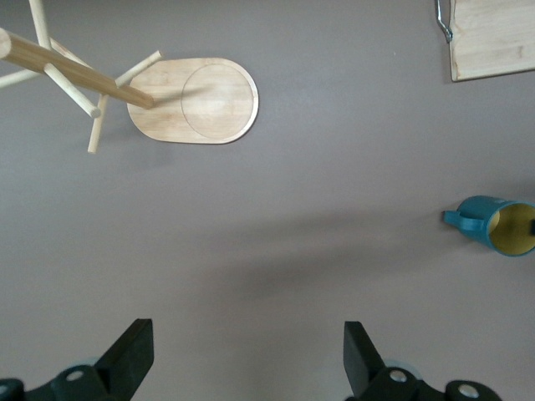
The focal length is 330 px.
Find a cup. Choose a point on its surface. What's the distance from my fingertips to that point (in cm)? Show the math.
Where the fingertips would meet: at (249, 326), depth ≈ 16.4 cm
Cup: at (487, 221), depth ≈ 46.2 cm
Ahead = object depth - fingertip depth = 46.2 - 16.4 = 29.8 cm
Right of the fingertips ≈ 32.3 cm
Down from the fingertips ≈ -3.7 cm
Distance = sqrt(ahead^2 + right^2 + down^2) = sqrt(29.8^2 + 32.3^2 + (-3.7)^2) = 44.1 cm
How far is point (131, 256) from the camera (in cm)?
58.6
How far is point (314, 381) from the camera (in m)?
0.608
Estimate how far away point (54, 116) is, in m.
0.553
